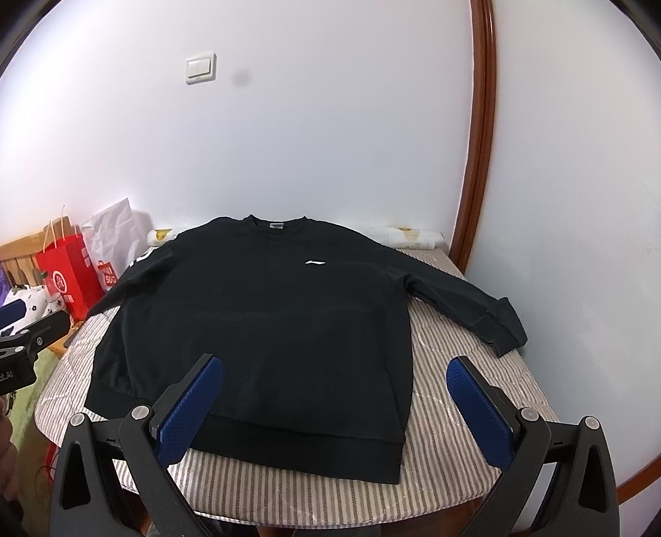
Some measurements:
Prompt: Checking: how far is point (308, 390) from my camera right now? A rough figure will do.
Response: Point (308, 390) lies at roughly 32 cm from the camera.

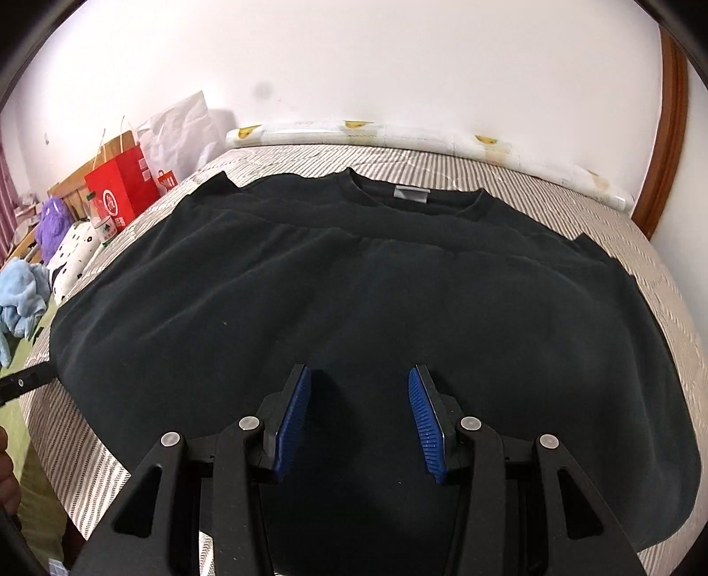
Prompt: Checking: how far is point (325, 473) from my camera right now? A rough figure will do.
Response: Point (325, 473) lies at roughly 10 cm from the camera.

